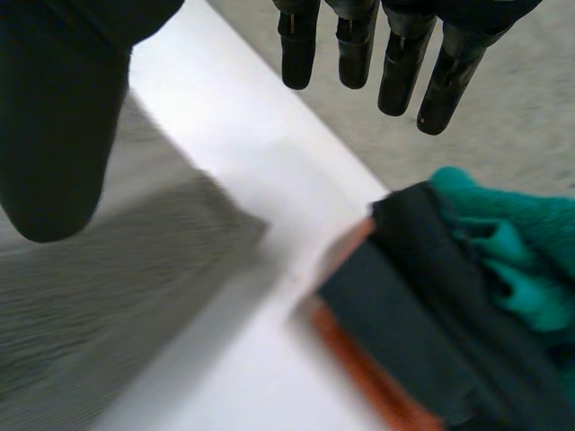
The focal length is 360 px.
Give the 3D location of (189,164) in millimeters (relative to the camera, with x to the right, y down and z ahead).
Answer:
(-74, -37, 274)

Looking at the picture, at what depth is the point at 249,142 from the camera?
0.368m

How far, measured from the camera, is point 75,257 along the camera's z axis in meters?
0.170

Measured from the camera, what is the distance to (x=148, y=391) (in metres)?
0.154

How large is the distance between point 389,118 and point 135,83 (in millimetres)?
412

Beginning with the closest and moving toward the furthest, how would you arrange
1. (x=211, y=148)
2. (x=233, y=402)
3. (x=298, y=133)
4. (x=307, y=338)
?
(x=233, y=402)
(x=307, y=338)
(x=211, y=148)
(x=298, y=133)

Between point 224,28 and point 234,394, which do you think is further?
point 224,28

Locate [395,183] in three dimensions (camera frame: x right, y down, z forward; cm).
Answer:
(19.2, -5.0, 61.0)

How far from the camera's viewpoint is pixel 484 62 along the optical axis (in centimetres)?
50.3

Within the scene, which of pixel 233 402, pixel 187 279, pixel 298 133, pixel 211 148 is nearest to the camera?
pixel 233 402

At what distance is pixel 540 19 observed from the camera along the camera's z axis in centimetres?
46.6

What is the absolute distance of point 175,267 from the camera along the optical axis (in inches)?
8.10

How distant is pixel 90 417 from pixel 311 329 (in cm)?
14.8

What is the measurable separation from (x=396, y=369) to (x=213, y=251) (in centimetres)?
13.0

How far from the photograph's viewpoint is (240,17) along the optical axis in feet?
1.969

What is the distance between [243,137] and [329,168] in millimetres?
158

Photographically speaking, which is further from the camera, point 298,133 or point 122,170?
point 298,133

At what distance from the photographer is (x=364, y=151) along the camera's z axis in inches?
23.97

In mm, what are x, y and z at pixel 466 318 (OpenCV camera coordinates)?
(99, 58, 191)

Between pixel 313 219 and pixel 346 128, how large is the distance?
302mm

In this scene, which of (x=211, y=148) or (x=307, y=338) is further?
(x=211, y=148)

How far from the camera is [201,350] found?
0.184 m

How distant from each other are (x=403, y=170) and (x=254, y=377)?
19.14 inches
